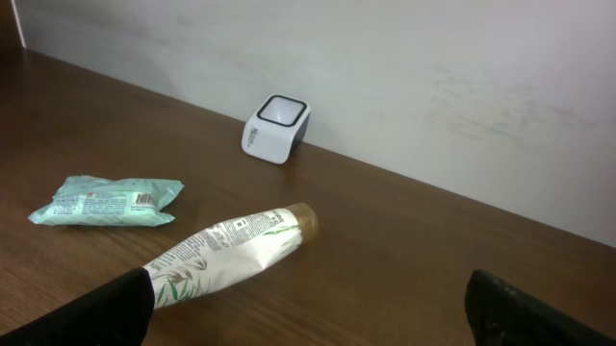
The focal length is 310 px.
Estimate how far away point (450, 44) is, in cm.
51.0
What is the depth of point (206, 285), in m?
0.266
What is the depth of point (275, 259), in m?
0.320
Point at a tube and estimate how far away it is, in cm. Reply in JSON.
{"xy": [225, 254], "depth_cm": 29.0}
